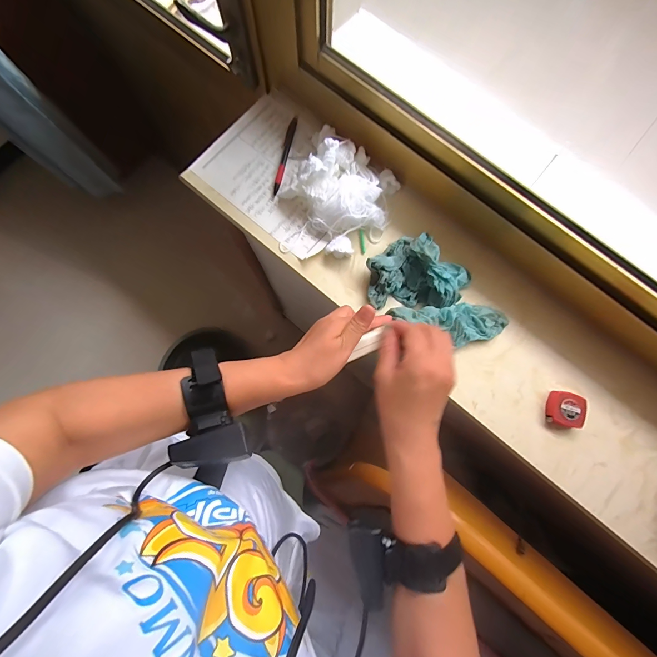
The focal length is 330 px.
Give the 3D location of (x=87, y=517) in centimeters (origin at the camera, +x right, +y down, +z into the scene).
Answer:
(-15.5, 12.2, 21.1)

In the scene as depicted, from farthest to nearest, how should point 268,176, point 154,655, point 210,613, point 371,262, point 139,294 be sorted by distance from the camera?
point 139,294 > point 268,176 > point 371,262 > point 210,613 > point 154,655

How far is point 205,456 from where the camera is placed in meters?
0.30

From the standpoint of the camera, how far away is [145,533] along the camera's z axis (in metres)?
0.20

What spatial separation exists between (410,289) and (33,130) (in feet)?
4.59

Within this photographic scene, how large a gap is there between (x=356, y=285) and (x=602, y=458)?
1.408 ft

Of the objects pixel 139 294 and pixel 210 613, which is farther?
pixel 139 294

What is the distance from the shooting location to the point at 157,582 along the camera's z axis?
6.85 inches

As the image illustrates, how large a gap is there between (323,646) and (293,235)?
3.276 feet

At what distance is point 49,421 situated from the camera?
0.819 ft

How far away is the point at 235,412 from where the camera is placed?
0.33 meters

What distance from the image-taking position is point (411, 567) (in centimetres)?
28.7

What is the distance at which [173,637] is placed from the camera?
0.544 ft

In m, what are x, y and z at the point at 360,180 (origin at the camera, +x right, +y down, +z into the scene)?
(0.047, -0.220, 0.486)

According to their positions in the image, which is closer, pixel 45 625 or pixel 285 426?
pixel 45 625

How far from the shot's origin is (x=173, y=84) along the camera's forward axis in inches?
51.49

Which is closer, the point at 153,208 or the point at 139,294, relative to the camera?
the point at 153,208

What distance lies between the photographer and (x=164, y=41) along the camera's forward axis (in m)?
1.21

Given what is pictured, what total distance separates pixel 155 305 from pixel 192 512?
1.80 metres

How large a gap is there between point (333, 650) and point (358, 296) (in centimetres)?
90.9

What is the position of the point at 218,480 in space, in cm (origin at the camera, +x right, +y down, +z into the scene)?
(-12.1, 16.7, 35.8)

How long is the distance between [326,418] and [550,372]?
37.34 inches

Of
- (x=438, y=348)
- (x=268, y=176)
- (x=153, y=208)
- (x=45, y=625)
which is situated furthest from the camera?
(x=153, y=208)
